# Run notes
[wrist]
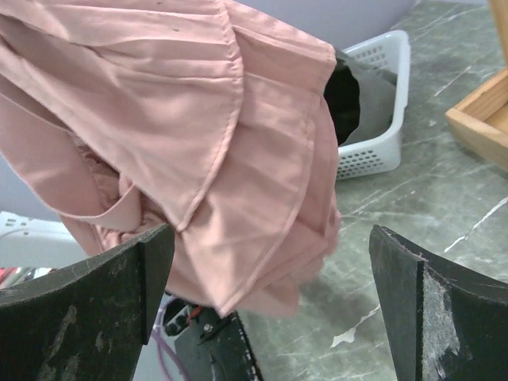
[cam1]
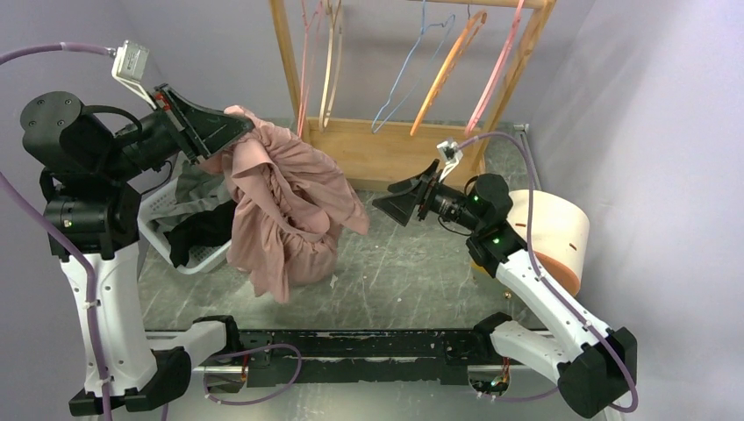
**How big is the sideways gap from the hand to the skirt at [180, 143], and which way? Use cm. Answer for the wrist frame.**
5.4 to the left

